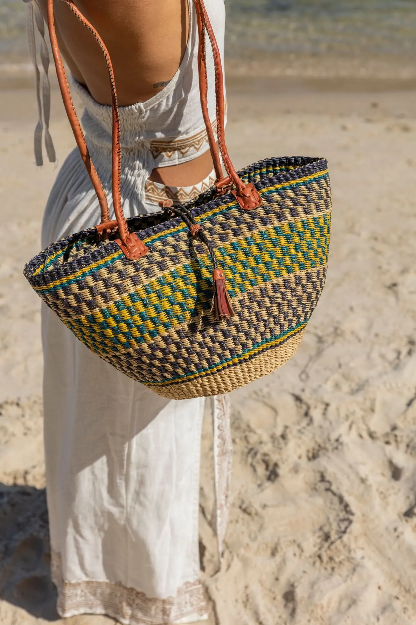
How long is the basket rim in reality? Use feet. Reply in plain English.
Estimated 1.5 ft.
I'd like the distance from the camera to the yellow and blue basket located at (179, 284). Use feet. Reply in plain English.
It's roughly 4.8 ft from the lens.
